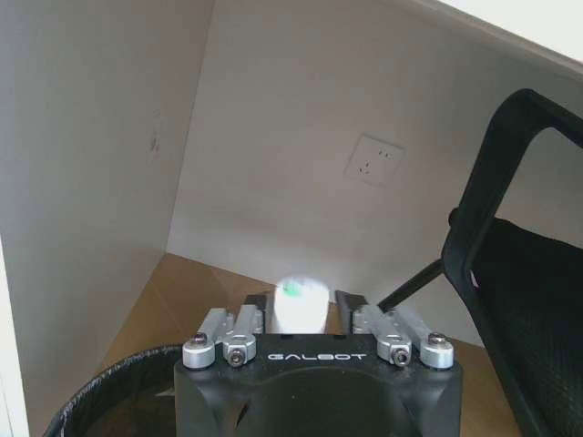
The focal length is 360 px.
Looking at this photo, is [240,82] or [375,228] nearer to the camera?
[240,82]

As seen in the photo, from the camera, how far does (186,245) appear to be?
0.77 m

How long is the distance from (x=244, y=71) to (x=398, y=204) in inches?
14.77

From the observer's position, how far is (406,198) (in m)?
0.69

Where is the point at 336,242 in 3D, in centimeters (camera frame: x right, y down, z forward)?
(10.3, 4.4, 74.4)

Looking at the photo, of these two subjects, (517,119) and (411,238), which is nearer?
(517,119)

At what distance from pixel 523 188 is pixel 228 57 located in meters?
0.58

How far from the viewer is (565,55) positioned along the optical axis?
136mm

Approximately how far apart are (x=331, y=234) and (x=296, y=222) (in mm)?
76

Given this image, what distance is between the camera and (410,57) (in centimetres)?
56.4

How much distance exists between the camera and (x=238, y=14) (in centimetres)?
54.4

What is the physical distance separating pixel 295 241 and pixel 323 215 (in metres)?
0.09

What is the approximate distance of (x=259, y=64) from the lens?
1.889 ft

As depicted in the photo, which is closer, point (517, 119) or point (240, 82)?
point (517, 119)

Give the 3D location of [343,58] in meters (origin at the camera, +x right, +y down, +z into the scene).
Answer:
(0.091, -0.260, 0.566)

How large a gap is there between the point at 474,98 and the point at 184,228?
59.3 centimetres

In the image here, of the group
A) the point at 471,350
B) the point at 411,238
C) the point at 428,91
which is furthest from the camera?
the point at 471,350

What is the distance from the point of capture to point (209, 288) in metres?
0.74

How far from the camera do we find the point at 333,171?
0.67m

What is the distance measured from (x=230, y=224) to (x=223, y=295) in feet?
0.49

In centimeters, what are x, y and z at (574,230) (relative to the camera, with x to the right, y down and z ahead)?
(57.6, 1.9, 70.8)

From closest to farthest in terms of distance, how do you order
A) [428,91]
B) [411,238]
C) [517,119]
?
[517,119] → [428,91] → [411,238]

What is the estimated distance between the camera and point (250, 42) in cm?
56.1
